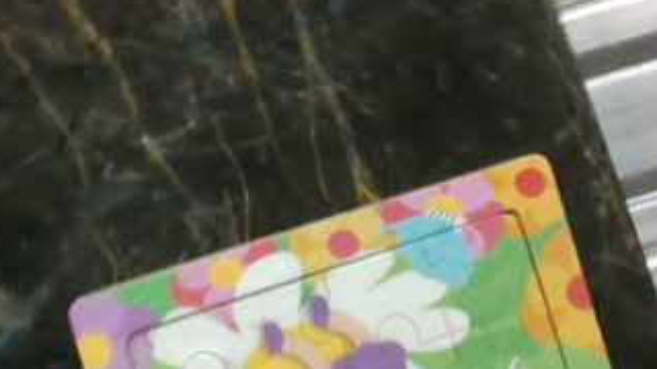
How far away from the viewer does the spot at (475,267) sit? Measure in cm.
Looks like 28.1 cm.
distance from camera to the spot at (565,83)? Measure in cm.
That's 29.0 cm.
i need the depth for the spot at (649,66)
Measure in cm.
It's roughly 29.7 cm from the lens.
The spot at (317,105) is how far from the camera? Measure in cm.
Close to 27.6 cm.
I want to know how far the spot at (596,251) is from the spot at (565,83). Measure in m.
Around 0.052 m, point to point.
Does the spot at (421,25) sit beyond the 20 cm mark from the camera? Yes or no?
Yes.
